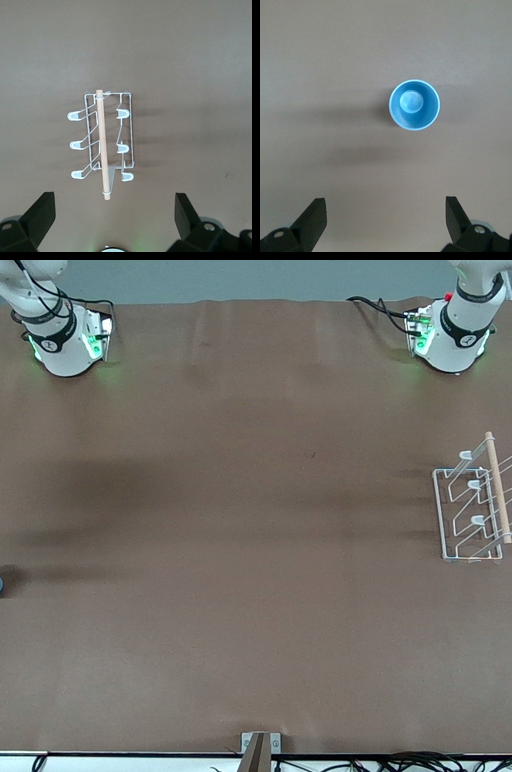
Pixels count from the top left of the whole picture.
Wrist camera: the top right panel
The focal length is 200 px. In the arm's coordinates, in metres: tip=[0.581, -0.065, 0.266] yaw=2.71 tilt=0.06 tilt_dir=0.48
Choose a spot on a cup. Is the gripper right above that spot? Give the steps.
Cup: pixel (415, 104)
Going straight down, the gripper lands at: (397, 134)
Error right in the image ≈ 0.038 m
Error up in the image ≈ 0.064 m
Image right, in the arm's axes = (cos(yaw), sin(yaw)) = (cos(2.71), sin(2.71)) = (-0.908, 0.418)
Image up, in the arm's axes = (-sin(yaw), cos(yaw)) = (-0.418, -0.908)
Move = error right × image right + error up × image up = 0.038 × (-0.908, 0.418) + 0.064 × (-0.418, -0.908) = (-0.061, -0.042) m
New position = tip + move = (0.581, -0.065) + (-0.061, -0.042) = (0.520, -0.107) m
Distance to move = √((-0.061)² + (-0.042)²) = 0.074 m
Lined up (within 0.02 m)? 0.074 ≥ 0.02, so no
